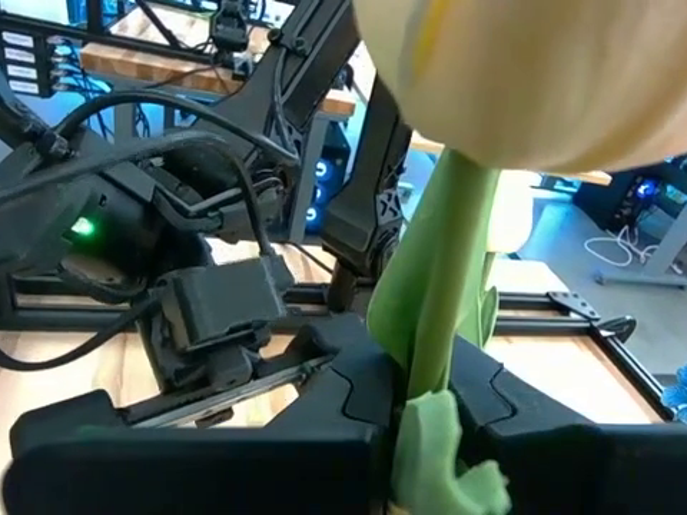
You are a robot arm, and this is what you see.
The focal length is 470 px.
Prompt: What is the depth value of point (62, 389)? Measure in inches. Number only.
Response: 16.4

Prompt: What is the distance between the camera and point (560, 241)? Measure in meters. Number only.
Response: 2.950

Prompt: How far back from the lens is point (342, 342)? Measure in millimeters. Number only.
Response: 274

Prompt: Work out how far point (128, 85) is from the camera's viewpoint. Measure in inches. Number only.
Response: 51.3

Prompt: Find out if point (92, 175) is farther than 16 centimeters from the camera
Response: Yes

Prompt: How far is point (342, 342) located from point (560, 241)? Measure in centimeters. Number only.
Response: 303.0

